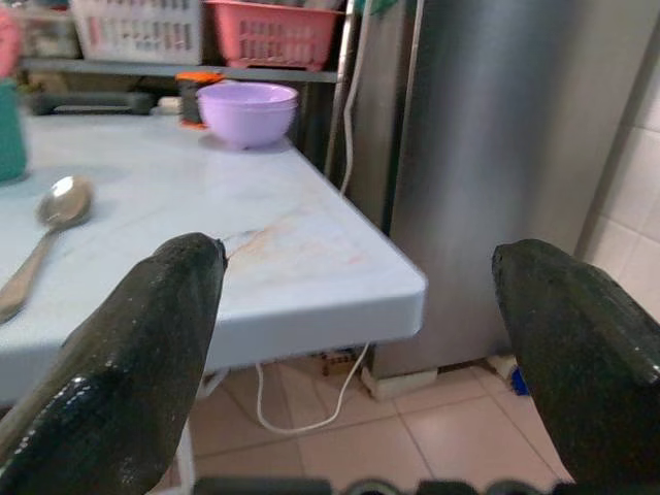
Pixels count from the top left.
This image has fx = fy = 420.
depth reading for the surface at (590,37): 0.836 m
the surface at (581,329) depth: 0.068 m
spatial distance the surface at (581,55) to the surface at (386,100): 0.410 m
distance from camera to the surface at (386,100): 0.828 m
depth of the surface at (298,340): 0.275 m
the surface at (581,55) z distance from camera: 0.844 m
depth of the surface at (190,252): 0.084 m
